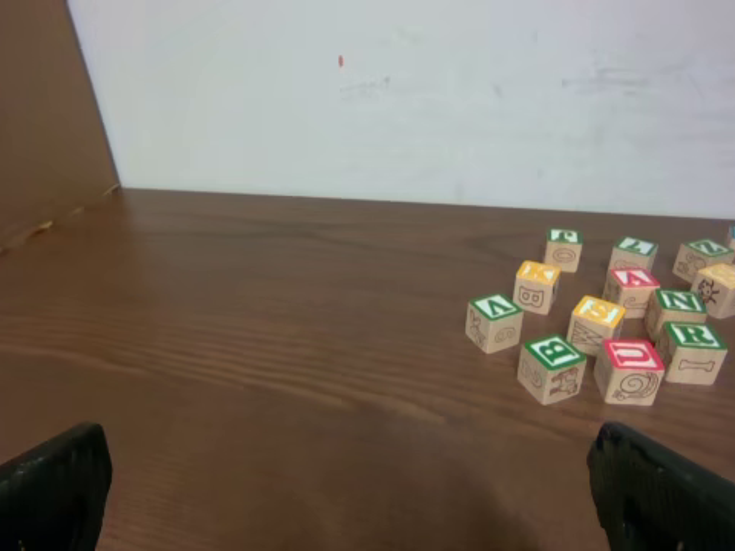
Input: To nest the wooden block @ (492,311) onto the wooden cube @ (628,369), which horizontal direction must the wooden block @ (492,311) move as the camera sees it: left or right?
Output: Right
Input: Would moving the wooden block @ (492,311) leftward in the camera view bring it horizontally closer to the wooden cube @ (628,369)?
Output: No
